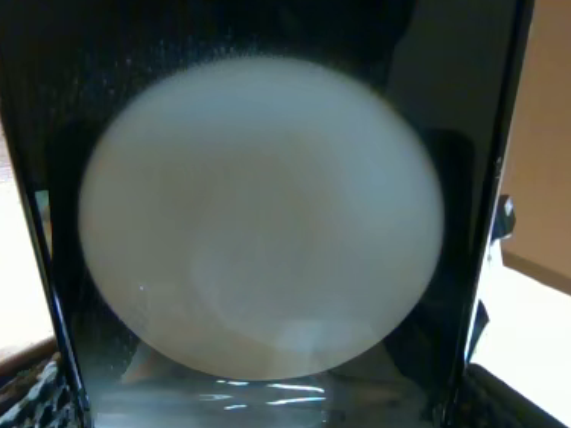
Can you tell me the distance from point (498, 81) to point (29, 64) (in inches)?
2.62

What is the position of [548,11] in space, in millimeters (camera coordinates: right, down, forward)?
(402, -310, 758)

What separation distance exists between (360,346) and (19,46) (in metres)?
0.072

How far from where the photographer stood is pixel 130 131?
2.83 inches

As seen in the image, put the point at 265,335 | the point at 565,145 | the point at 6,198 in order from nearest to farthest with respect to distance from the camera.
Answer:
the point at 265,335
the point at 6,198
the point at 565,145

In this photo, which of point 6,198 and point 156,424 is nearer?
point 156,424

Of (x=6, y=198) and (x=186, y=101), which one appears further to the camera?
(x=6, y=198)

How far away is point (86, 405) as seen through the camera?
9.0 cm

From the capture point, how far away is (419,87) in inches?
2.81

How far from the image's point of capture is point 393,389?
94 mm

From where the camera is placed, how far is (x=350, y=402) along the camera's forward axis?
9.5 centimetres

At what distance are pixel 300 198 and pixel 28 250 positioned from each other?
34.2 centimetres

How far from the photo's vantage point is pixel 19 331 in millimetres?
376

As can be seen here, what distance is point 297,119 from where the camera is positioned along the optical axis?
72 mm

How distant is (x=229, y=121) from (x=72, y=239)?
3.2cm

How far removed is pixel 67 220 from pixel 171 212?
0.054ft

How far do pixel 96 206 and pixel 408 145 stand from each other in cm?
4.9

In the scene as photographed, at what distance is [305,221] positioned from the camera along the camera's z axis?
0.079m

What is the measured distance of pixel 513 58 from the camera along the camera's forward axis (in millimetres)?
70

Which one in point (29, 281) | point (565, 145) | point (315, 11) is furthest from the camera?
point (565, 145)

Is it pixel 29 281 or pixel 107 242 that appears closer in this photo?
pixel 107 242

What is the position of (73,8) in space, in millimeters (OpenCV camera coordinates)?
(-29, -28, 65)

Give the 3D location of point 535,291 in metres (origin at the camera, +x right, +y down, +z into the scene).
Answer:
(0.442, 0.138, 0.885)
